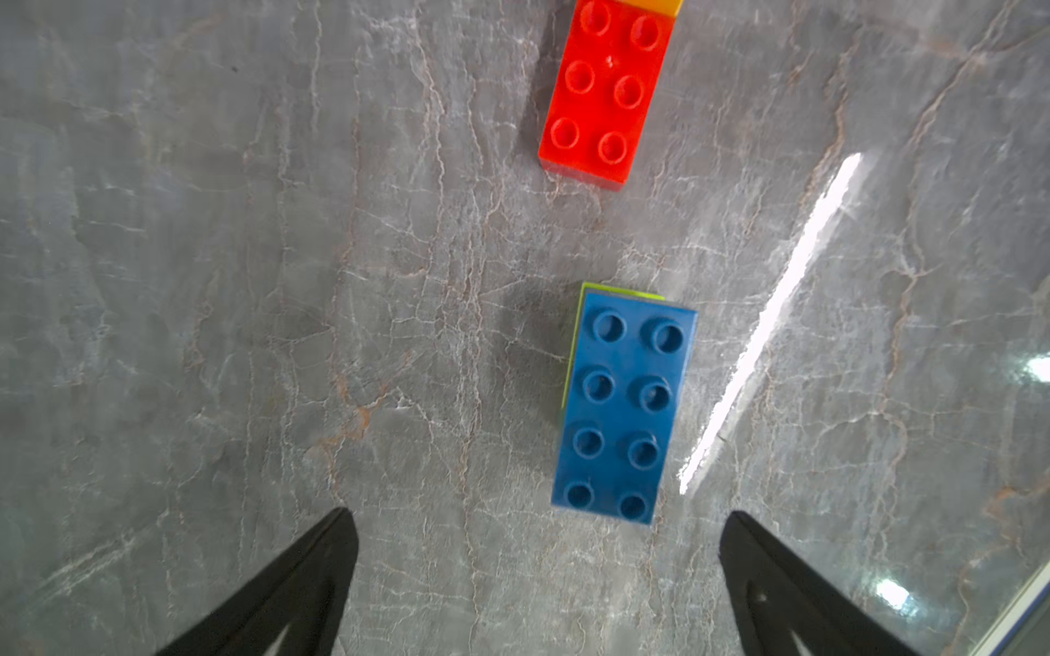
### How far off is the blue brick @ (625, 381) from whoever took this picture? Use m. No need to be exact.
It's 0.10 m away.

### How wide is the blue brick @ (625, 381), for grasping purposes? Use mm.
Looks like 31 mm.

